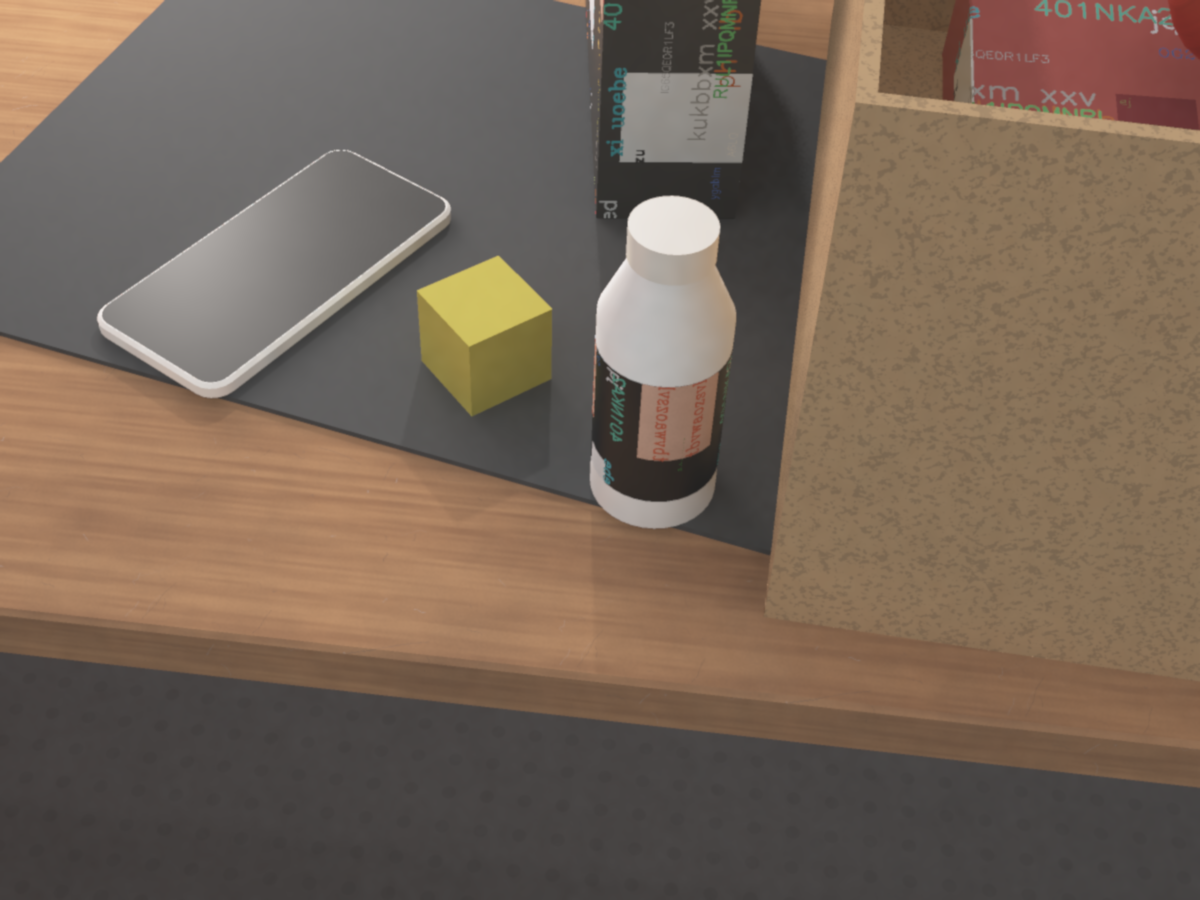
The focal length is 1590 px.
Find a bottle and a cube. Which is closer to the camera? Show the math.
Bottle: at (661, 368), depth: about 53.1 cm
Cube: at (485, 334), depth: about 60.5 cm
Depths: 53.1 < 60.5
Answer: bottle
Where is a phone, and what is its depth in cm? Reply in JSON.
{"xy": [273, 272], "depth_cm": 67.1}
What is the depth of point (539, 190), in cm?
72.7
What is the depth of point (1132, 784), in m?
1.41
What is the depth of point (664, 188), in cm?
70.3
